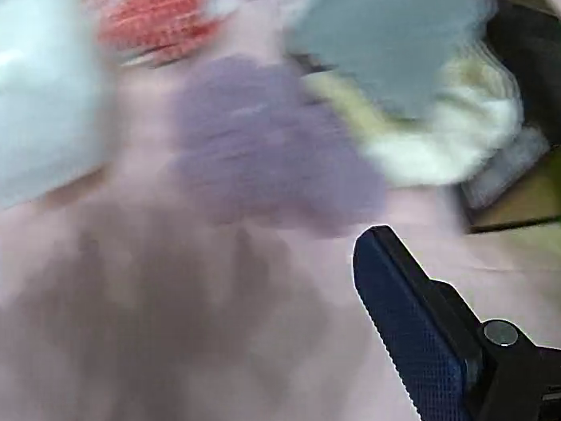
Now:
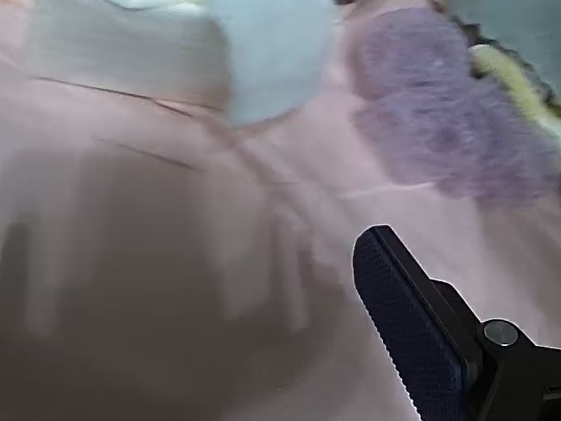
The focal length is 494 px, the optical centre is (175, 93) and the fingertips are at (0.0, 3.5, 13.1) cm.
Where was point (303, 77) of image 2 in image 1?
[61, 161]
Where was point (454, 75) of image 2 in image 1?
[257, 119]
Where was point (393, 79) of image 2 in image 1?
[195, 132]
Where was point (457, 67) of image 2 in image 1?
[269, 107]
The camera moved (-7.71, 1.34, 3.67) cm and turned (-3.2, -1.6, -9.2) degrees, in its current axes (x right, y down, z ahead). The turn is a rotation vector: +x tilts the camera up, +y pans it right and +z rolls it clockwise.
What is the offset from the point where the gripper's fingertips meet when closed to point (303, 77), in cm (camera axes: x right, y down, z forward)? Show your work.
Match in image 1: (61, 161)
Lens distortion: small
Corrected for the turn = (61, 161) rotated by (3.2, 1.6, 9.2) degrees = (69, 115)
Disparity in x = 69 − 303 = -234 px
Pixels from centre = 69 − 175 = -106 px
Depth = (focal length × move right − pixels from centre × move ahead) / disparity = (494 × (-7.71) − (-106) × 3.67) / (-234) = (-3808.74 − (-389.02)) / (-234) = -3419.72 / (-234) = 14.6 cm
Right of the camera = (x − centre x) × depth / focal length = (303 − 175) × 14.6 / 494 = 3.8 cm
Down from the camera = (y − centre y) × depth / focal length = (77 − 93) × 14.6 / 494 = -0.5 cm
Offset = (right, down, depth) − fingertips = (3.8, -0.5, 14.6) − (0.0, 3.5, 13.1) = (3.8, -4.0, 1.5) cm
Would the fingertips close on that exact spot? no
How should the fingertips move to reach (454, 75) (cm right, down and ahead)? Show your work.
Match in image 1: (257, 119)
Lens distortion: too large to triangulate
Estimated depth ≈ 19.7 cm
Right of the camera ≈ 12.6 cm
Down from the camera ≈ -0.8 cm
Offset = (right, down, depth) − fingertips = (12.6, -0.8, 19.7) − (0.0, 3.5, 13.1) = (12.6, -4.3, 6.6) cm
Would the fingertips close on that exact spot? no
